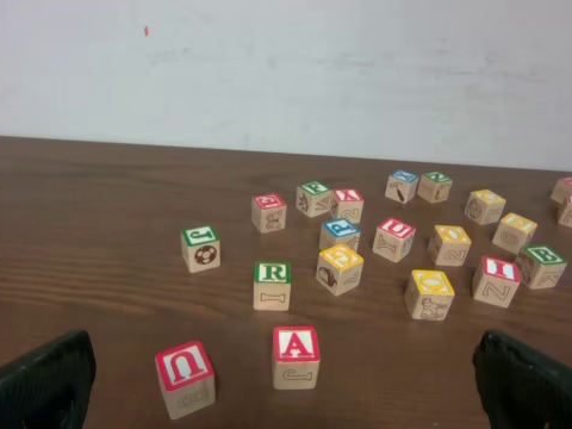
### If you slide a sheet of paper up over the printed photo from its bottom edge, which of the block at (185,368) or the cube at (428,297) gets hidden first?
the block

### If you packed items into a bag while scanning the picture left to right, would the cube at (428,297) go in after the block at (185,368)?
yes

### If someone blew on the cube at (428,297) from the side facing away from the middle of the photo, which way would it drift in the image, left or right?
left

